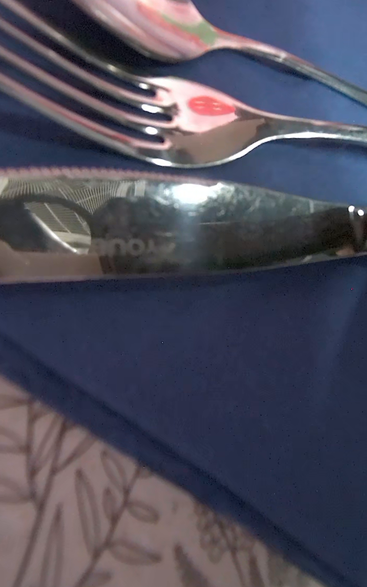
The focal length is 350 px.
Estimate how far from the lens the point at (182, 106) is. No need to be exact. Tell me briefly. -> I'd say 69 millimetres.
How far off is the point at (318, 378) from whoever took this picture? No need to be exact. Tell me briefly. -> It's 70 millimetres away.
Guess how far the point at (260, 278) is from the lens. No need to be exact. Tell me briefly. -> Roughly 70 millimetres.
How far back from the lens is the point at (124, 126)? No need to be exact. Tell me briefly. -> It's roughly 62 millimetres from the lens.
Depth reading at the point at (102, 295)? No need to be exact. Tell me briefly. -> 56 millimetres.
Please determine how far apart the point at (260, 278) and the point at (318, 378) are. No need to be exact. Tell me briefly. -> Around 22 millimetres.
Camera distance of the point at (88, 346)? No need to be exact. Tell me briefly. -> That's 54 millimetres.
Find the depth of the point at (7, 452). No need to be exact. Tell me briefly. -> Somewhere near 50 millimetres.
